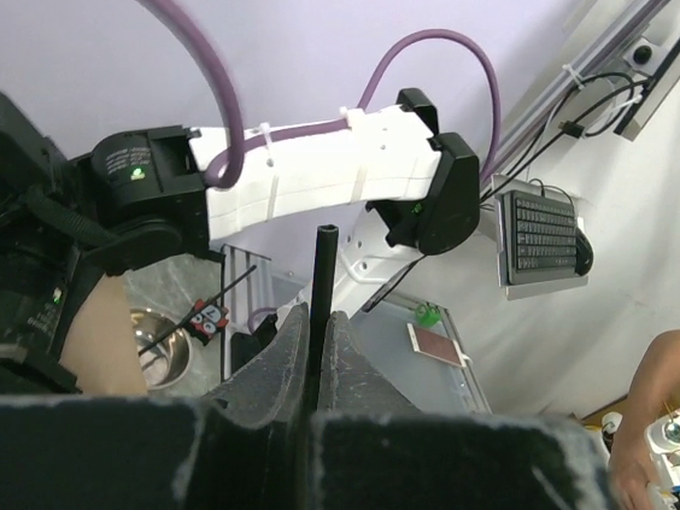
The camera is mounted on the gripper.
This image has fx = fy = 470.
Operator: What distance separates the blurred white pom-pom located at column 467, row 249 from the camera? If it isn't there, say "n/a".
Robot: n/a
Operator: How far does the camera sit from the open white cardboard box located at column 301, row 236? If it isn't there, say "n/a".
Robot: n/a
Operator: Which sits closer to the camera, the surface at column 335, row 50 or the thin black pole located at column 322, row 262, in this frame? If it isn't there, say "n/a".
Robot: The thin black pole located at column 322, row 262
